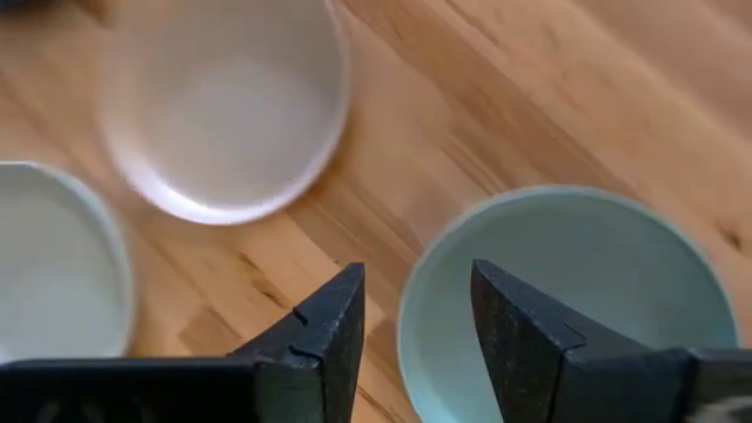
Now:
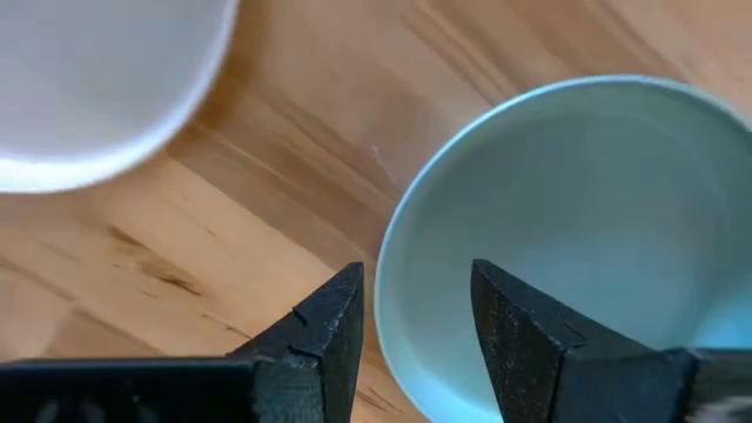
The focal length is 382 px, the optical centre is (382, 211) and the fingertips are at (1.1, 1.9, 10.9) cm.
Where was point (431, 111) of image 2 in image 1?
[454, 202]
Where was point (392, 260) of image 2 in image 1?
[416, 299]
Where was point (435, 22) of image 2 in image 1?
[460, 149]
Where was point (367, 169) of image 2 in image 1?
[407, 237]
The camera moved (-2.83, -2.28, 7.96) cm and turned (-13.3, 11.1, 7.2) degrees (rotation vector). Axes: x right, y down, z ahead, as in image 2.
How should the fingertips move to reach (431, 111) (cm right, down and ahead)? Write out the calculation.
Match in image 1: (454, 202)
Lens distortion: small
Corrected for the turn = (454, 202) rotated by (13.3, -11.1, -7.2) degrees = (373, 107)
Disparity in x = 373 - 431 = -58 px
Pixels from centre = 373 - 382 = -9 px
Depth = (focal length * move right - pixels from centre * move ahead) / disparity = (382 * (-2.83) - (-9) * 7.96) / (-58) = (-1081.06 - (-71.64)) / (-58) = -1009.42 / (-58) = 17.4 cm
Right of the camera = (x - centre x) * depth / focal length = (431 - 382) * 17.4 / 382 = 2.2 cm
Down from the camera = (y - centre y) * depth / focal length = (111 - 211) * 17.4 / 382 = -4.6 cm
Offset = (right, down, depth) - fingertips = (2.2, -4.6, 17.4) - (1.1, 1.9, 10.9) = (1.1, -6.5, 6.5) cm
Would closing now pinch that exact spot? no
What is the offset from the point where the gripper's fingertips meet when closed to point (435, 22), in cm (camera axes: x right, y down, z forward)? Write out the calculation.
Match in image 1: (460, 149)
Lens distortion: small
Corrected for the turn = (460, 149) rotated by (13.3, -11.1, -7.2) degrees = (373, 49)
Disparity in x = 373 - 435 = -62 px
Pixels from centre = 373 - 382 = -9 px
Depth = (focal length * move right - pixels from centre * move ahead) / disparity = (382 * (-2.83) - (-9) * 7.96) / (-62) = (-1081.06 - (-71.64)) / (-62) = -1009.42 / (-62) = 16.3 cm
Right of the camera = (x - centre x) * depth / focal length = (435 - 382) * 16.3 / 382 = 2.3 cm
Down from the camera = (y - centre y) * depth / focal length = (22 - 211) * 16.3 / 382 = -8.1 cm
Offset = (right, down, depth) - fingertips = (2.3, -8.1, 16.3) - (1.1, 1.9, 10.9) = (1.2, -10.0, 5.4) cm
Would closing now pinch that exact spot? no
